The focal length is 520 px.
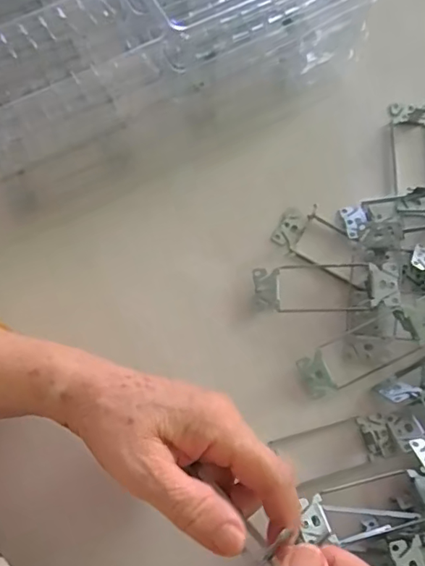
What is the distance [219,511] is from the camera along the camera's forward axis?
0.811ft

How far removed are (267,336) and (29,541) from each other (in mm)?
223

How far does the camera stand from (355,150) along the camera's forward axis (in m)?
0.46

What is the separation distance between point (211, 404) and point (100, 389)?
62mm

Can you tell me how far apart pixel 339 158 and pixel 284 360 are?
0.18 meters

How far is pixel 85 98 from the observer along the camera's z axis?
352 millimetres

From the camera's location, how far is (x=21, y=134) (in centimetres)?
35.1

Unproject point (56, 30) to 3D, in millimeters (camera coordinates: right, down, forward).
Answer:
(-103, -164, 369)

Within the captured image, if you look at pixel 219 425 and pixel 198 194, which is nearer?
pixel 219 425

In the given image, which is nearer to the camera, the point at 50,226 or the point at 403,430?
the point at 403,430

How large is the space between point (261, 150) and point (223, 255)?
0.318ft

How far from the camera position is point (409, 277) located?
0.41m

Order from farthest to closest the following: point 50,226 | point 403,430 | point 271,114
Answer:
point 271,114, point 50,226, point 403,430

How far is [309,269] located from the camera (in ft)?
1.34

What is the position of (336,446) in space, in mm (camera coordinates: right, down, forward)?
(91, 120, 367)

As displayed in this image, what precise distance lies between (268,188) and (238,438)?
23.5 cm

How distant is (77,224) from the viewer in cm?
42.0

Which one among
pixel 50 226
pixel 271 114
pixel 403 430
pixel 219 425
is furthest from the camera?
pixel 271 114

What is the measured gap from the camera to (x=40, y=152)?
36.6cm

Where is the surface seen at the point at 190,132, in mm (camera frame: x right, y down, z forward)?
(-18, -120, 443)

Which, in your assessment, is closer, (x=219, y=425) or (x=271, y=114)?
(x=219, y=425)

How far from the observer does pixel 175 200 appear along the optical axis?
0.43 m

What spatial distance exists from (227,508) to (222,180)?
271 mm
